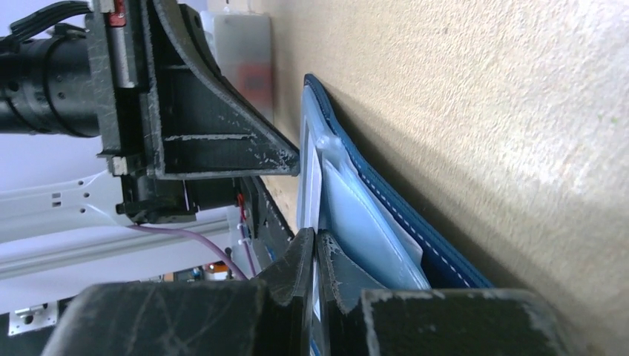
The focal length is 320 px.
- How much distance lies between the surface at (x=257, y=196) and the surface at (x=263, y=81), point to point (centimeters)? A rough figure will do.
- It comes to 17 cm.
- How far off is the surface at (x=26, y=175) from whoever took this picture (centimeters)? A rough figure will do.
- Depth: 60 cm.
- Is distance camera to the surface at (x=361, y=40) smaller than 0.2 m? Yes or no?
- yes
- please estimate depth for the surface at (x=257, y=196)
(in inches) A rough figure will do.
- About 15 in from the camera.
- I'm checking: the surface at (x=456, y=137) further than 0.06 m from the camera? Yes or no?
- yes
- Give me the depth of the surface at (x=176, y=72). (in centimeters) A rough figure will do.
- Approximately 18 cm.
